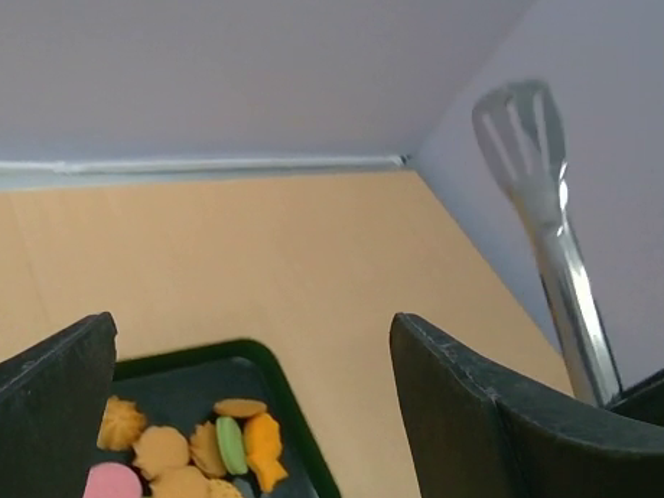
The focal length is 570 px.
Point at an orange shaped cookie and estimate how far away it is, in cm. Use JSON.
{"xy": [261, 430], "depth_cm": 44.9}
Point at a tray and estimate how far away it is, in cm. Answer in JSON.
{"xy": [175, 387], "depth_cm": 46.7}
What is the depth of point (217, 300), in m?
0.55
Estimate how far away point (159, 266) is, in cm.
54.6
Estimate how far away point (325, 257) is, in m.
0.66
